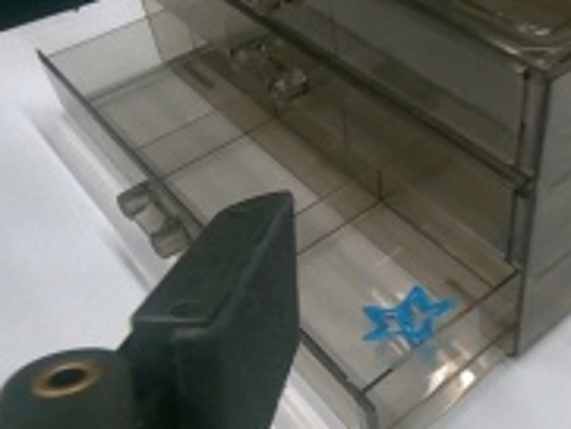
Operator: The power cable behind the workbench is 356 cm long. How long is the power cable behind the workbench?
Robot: 356 cm
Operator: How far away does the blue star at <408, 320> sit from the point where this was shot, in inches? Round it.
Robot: ~9 inches
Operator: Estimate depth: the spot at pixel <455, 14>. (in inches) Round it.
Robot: ~6 inches
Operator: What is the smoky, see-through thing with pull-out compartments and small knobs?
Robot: A small plastic drawer unit
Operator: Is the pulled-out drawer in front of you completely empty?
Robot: No, there is a blue star-shaped item inside it.
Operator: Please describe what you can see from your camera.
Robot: A smoky, transparent plastic drawer unit sits on a white surface with a lower drawer pulled open. A blue star-shaped item lies in the right part of that drawer, and a dark gripper finger reaches in from the bottom of the view.
